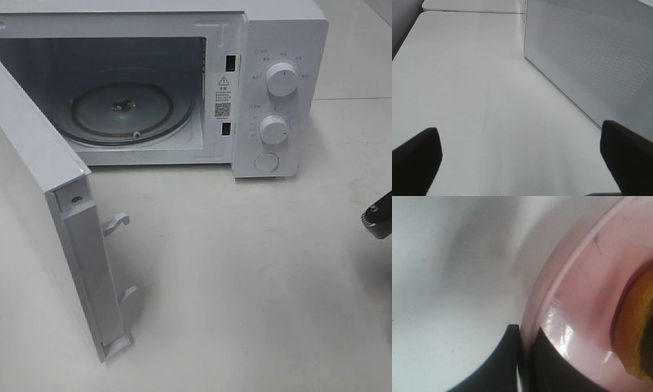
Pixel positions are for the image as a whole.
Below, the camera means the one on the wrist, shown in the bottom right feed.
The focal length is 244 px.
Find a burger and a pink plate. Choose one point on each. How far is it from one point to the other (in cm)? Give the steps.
Burger: pixel (637, 331), depth ~ 14.7 cm
Pink plate: pixel (588, 277), depth ~ 13.6 cm
Offset in the image plane ~ 4.5 cm
Depth offset = 14.7 - 13.6 = 1.1 cm
Total distance = sqrt(offset in the image plane**2 + depth offset**2) = sqrt(4.5**2 + 1.1**2) = 4.6 cm
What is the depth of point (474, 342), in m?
0.181
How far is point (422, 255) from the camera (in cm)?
14.2
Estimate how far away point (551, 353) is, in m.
0.087
